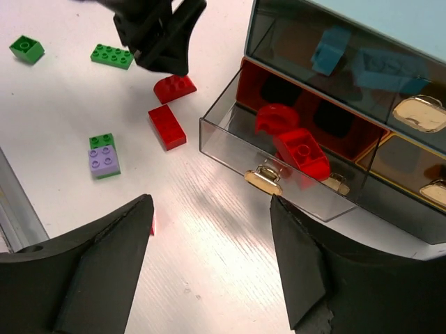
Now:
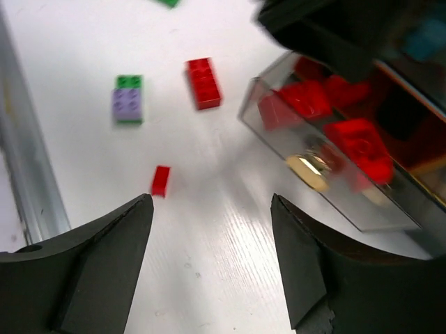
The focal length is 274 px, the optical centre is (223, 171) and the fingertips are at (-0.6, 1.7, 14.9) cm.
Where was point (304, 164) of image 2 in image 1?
[259, 177]
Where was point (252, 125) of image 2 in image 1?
[212, 154]
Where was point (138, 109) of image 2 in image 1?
[113, 163]
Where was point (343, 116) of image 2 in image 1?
[284, 129]
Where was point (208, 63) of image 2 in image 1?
[166, 110]
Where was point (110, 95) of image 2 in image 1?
[86, 156]
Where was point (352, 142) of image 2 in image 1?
[295, 148]
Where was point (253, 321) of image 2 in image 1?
[256, 326]
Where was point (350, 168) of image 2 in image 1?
[296, 172]
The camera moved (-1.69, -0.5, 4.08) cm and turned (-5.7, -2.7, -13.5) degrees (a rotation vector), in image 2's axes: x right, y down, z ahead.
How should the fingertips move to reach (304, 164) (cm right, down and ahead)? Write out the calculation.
In image 1: (259, 177)
Lens distortion: small
With the camera's turn undone = (259, 177) rotated by (5.7, 2.7, 13.5) degrees = (273, 160)
Shift in x = 273 - 304 = -31 px
Pixels from centre = 273 - 223 = 50 px
Depth = (focal length * move right - pixels from centre * move ahead) / shift = (274 * (-1.69) - 50 * 4.08) / (-31) = (-463.06 - 204) / (-31) = -667.06 / (-31) = 21.5 cm
Right of the camera = (x - centre x) * depth / focal length = (304 - 223) * 21.5 / 274 = 6.4 cm
Down from the camera = (y - centre y) * depth / focal length = (164 - 171) * 21.5 / 274 = -0.5 cm
From the fingertips = (right, down, depth) - fingertips = (6.4, -0.5, 21.5) - (-0.6, 1.7, 14.9) = (7.0, -2.2, 6.6) cm
If I closed now, would that point be between the fingertips? no
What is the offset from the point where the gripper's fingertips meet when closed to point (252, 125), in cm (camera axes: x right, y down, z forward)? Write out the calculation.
In image 1: (212, 154)
Lens distortion: small
With the camera's turn undone = (212, 154) rotated by (5.7, 2.7, 13.5) degrees = (232, 126)
Shift in x = 232 - 252 = -20 px
Pixels from centre = 232 - 223 = 9 px
Depth = (focal length * move right - pixels from centre * move ahead) / shift = (274 * (-1.69) - 9 * 4.08) / (-20) = (-463.06 - 36.72) / (-20) = -499.78 / (-20) = 25.0 cm
Right of the camera = (x - centre x) * depth / focal length = (252 - 223) * 25.0 / 274 = 2.6 cm
Down from the camera = (y - centre y) * depth / focal length = (125 - 171) * 25.0 / 274 = -4.2 cm
From the fingertips = (right, down, depth) - fingertips = (2.6, -4.2, 25.0) - (-0.6, 1.7, 14.9) = (3.2, -5.9, 10.1) cm
If I closed now, would that point be between the fingertips? no
